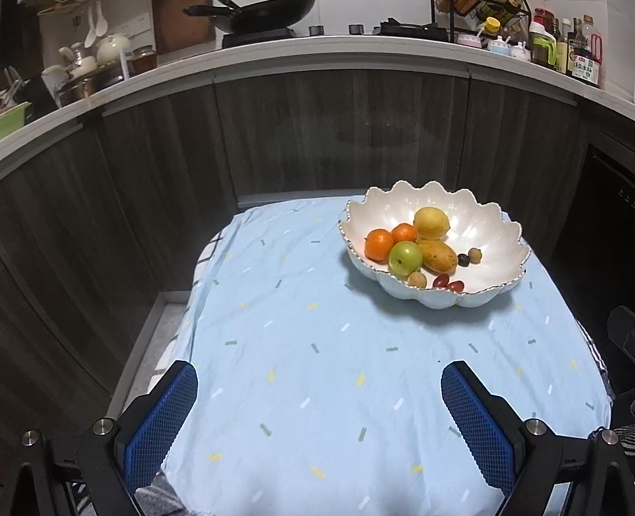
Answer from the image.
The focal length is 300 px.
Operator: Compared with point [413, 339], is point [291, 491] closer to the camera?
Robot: Yes
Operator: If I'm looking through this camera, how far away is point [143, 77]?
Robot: Around 547 mm
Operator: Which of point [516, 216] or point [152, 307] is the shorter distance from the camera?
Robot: Point [516, 216]
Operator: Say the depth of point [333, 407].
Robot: Around 283 mm
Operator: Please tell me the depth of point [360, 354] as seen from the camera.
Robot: Around 335 mm
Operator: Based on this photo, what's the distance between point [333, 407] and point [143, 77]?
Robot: Around 781 mm
